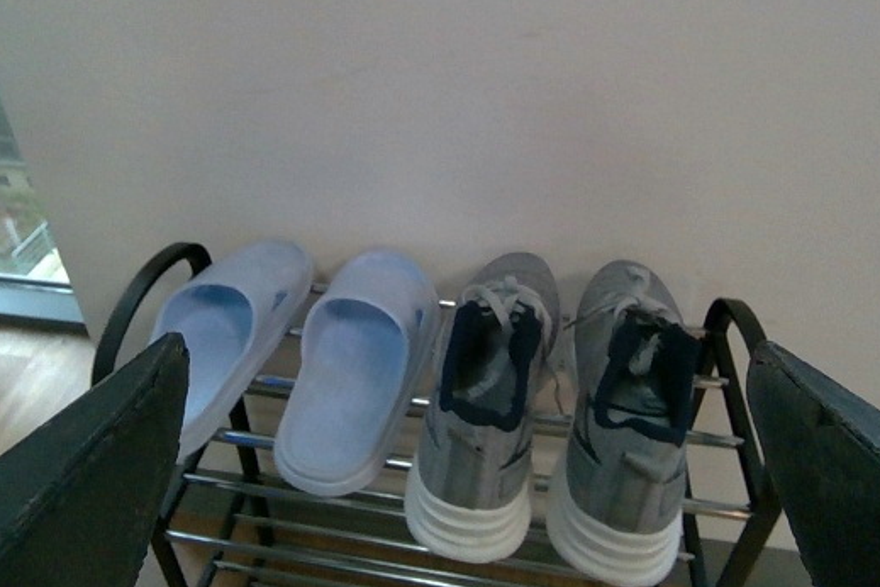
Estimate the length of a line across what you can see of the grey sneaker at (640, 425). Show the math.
Physical size ≈ 6.2 cm
Opposite edges: (574, 419), (685, 430)
Size in the image = √((685 − 574)² + (430 − 419)²) = 112 px
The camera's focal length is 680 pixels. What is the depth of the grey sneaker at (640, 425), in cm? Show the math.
Distance = focal length × physical size / size in the image = 680 × 6.2 / 112 = 37.6 cm
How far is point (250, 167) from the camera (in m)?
0.597
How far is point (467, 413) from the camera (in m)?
0.393
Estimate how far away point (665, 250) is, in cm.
56.7
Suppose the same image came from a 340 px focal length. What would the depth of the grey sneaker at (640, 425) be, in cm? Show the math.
Distance = focal length × physical size / size in the image = 340 × 6.2 / 112 = 18.8 cm
